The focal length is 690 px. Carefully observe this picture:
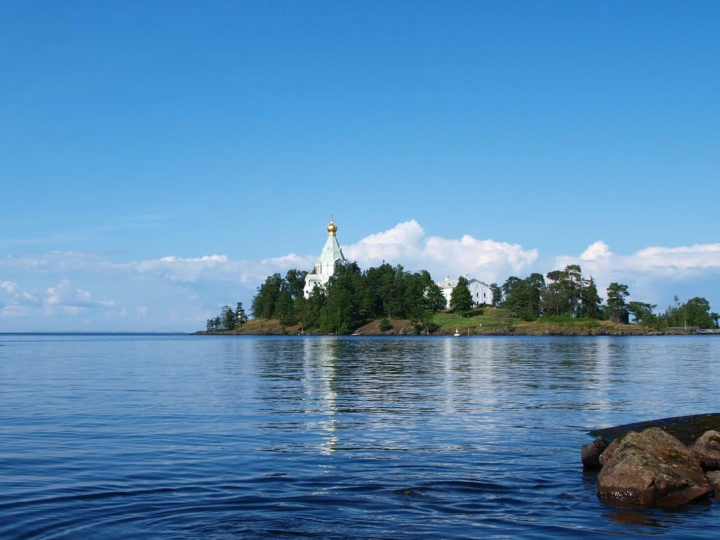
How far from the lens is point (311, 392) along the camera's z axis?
127ft

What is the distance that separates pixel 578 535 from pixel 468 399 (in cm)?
2317

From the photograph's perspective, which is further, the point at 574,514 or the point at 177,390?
the point at 177,390

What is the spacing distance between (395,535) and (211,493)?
4.68 meters

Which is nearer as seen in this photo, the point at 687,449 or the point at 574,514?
the point at 574,514

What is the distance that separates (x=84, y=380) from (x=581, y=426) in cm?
3363

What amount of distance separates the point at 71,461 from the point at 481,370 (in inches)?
1748

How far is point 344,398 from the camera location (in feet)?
116

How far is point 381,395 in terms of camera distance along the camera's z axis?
37085mm

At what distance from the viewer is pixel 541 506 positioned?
14.1 metres

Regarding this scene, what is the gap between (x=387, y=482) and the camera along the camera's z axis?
15.7 m

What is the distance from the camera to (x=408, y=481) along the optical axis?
1593cm

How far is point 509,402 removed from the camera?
34143 millimetres

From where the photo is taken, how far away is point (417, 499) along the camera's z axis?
14.2 metres

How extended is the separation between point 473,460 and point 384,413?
34.2 feet

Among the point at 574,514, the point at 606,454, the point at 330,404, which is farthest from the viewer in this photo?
the point at 330,404

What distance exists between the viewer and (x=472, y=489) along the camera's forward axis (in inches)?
601

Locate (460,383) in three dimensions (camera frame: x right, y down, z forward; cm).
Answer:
(654, 744, 4526)

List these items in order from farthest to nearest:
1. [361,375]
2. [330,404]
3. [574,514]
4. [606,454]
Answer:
1. [361,375]
2. [330,404]
3. [606,454]
4. [574,514]

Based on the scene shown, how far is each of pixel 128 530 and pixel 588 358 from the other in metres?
72.0

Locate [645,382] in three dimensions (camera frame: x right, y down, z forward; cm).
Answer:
(1846, 734, 4551)

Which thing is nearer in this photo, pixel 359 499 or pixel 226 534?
pixel 226 534

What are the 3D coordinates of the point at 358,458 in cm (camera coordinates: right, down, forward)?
(-6, 514, 1866)
